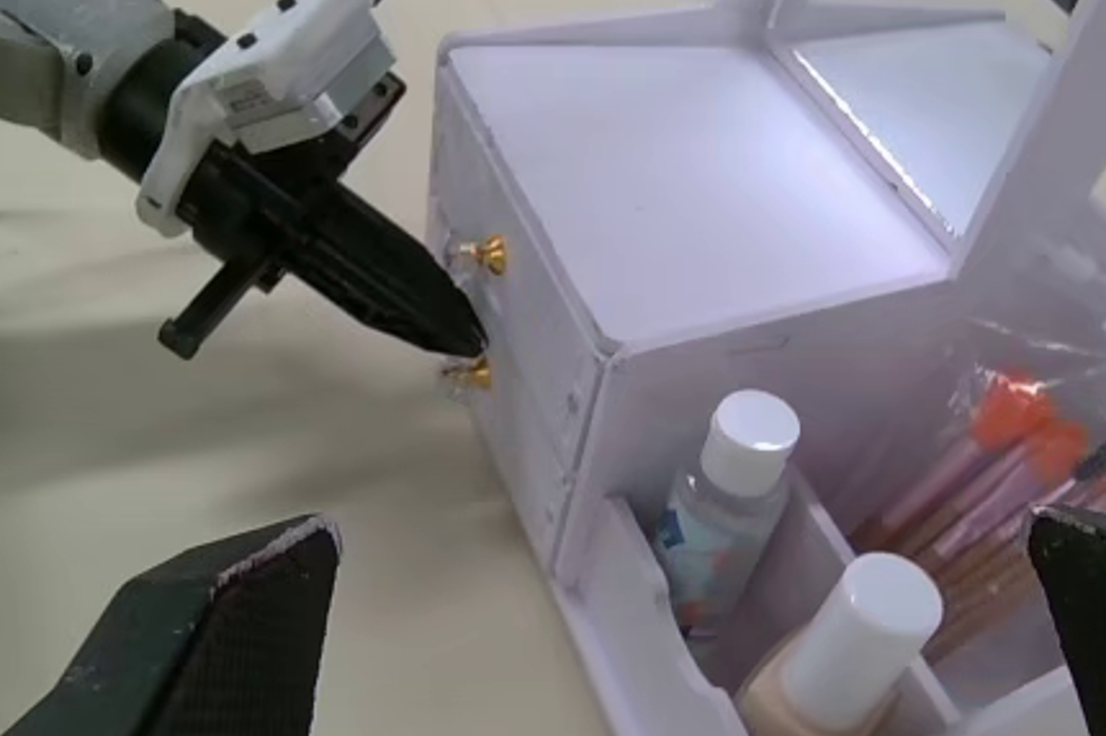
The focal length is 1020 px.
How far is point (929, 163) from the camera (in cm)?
34.1
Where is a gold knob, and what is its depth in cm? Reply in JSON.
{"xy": [487, 253], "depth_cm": 32.3}
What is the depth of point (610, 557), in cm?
30.9
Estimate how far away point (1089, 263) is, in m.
0.298
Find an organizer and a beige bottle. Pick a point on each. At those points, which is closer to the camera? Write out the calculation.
Organizer: at (767, 189), depth: about 32.6 cm
Beige bottle: at (819, 693), depth: about 24.6 cm
Compare the depths: 24.6 < 32.6
Closer to the camera: beige bottle
